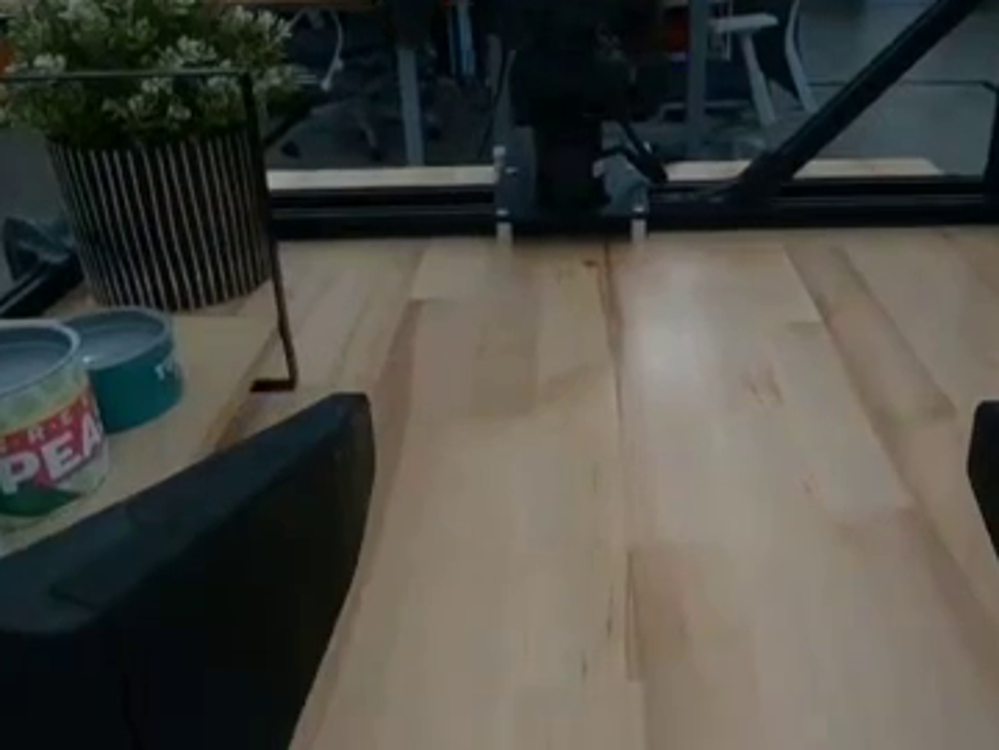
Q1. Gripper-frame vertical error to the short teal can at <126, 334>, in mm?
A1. 107 millimetres down

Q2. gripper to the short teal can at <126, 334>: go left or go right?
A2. left

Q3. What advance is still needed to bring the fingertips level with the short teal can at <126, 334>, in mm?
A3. approx. 290 millimetres

